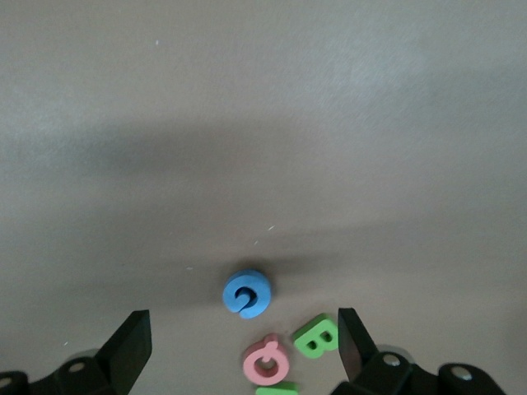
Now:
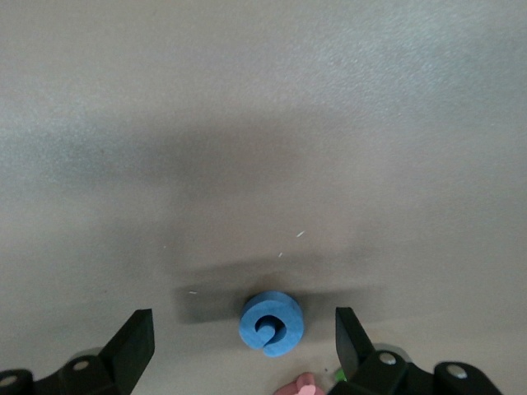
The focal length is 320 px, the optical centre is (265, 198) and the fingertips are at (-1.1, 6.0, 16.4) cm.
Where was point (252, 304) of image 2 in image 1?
[233, 278]
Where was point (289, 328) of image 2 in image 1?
[259, 297]
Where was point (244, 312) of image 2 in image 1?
[227, 283]
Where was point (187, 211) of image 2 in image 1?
[186, 204]
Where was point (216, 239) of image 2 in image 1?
[207, 228]
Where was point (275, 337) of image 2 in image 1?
[249, 303]
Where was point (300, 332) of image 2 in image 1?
[268, 301]
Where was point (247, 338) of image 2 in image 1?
[228, 303]
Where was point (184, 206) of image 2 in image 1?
[183, 200]
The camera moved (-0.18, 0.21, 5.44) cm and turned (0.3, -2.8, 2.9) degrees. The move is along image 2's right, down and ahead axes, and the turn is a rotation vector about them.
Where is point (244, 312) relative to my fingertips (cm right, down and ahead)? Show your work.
Same point in image 1: (227, 283)
Lens distortion: small
Without the rotation = (227, 283) rotated by (-0.3, 2.8, -2.9) degrees = (247, 286)
Shift in y = 286 - 312 = -26 px
Pixels from centre = 286 - 198 = 88 px
Depth = (focal length * move down - pixels from centre * move ahead) / shift = (320 * 0.21 - 88 * 5.44) / (-26) = (67.2 - 478.72) / (-26) = -411.52 / (-26) = 15.8 cm
Right of the camera = (x - centre x) * depth / focal length = (244 - 265) * 15.8 / 320 = -1.0 cm
Down from the camera = (y - centre y) * depth / focal length = (312 - 198) * 15.8 / 320 = 5.6 cm
Offset = (right, down, depth) - fingertips = (-1.0, 5.6, 15.8) - (-1.1, 6.0, 16.4) = (0.1, -0.4, -0.6) cm
Would the fingertips close on that exact spot? yes
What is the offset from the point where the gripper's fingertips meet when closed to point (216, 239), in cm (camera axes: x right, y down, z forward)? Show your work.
Same point in image 1: (207, 228)
Lens distortion: small
Without the rotation = (207, 228) rotated by (-0.3, 2.8, -2.9) degrees = (225, 232)
Shift in x = 225 - 216 = 9 px, too small to triangulate
Depth by eye: about 15.3 cm
Right of the camera = (x - centre x) * depth / focal length = (216 - 265) * 15.3 / 320 = -2.3 cm
Down from the camera = (y - centre y) * depth / focal length = (239 - 198) * 15.3 / 320 = 2.0 cm
Offset = (right, down, depth) - fingertips = (-2.3, 2.0, 15.3) - (-1.1, 6.0, 16.4) = (-1.2, -4.0, -1.1) cm
Would the fingertips close on that exact spot? no
